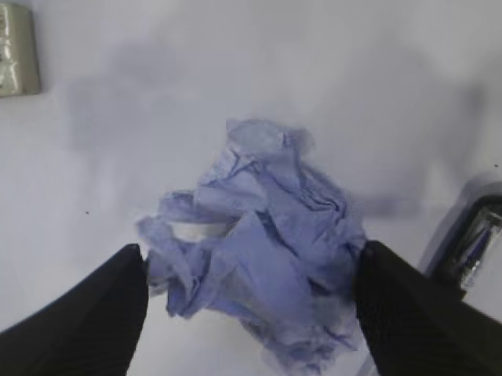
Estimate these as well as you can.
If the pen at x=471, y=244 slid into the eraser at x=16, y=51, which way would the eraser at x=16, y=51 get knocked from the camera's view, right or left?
Left.
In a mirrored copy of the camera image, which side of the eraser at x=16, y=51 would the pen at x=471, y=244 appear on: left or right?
Left.
